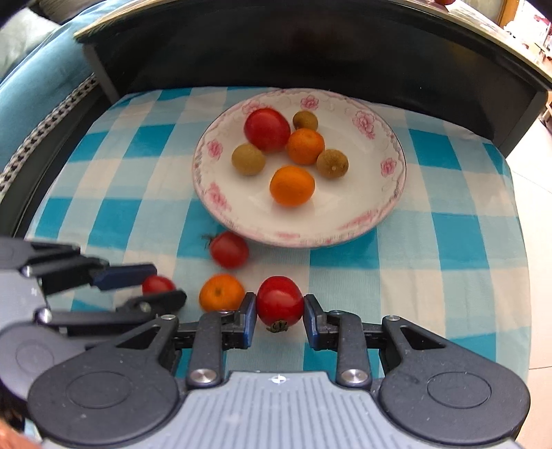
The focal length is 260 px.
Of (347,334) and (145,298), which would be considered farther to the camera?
(145,298)

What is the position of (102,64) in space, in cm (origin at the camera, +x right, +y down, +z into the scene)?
(-27.4, -27.2, 25.6)

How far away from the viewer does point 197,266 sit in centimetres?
19.8

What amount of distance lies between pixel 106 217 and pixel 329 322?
23.7 centimetres

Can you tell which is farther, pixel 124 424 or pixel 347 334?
pixel 347 334

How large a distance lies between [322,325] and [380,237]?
0.404 ft

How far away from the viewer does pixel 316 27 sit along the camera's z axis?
0.19 m

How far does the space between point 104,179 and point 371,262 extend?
0.29 m

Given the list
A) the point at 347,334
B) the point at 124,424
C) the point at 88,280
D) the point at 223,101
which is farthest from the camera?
the point at 223,101

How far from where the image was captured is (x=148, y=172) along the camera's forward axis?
24.0 cm

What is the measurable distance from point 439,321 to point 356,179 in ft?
0.45

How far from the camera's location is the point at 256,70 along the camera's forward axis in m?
0.26

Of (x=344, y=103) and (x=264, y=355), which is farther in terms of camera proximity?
(x=344, y=103)

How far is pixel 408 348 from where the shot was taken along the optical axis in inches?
2.55

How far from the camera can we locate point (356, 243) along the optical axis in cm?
19.6

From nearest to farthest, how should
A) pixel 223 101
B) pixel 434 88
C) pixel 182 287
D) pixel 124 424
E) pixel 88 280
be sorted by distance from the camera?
1. pixel 124 424
2. pixel 88 280
3. pixel 182 287
4. pixel 434 88
5. pixel 223 101

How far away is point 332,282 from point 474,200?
171 millimetres

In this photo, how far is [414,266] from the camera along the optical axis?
0.18m

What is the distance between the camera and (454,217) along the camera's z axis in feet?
0.64

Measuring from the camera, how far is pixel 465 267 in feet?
0.57

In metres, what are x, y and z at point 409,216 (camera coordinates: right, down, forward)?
(0.113, -0.021, 0.201)

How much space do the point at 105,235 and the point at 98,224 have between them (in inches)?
0.73

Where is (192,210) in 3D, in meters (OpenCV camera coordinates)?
(-0.077, -0.026, 0.219)
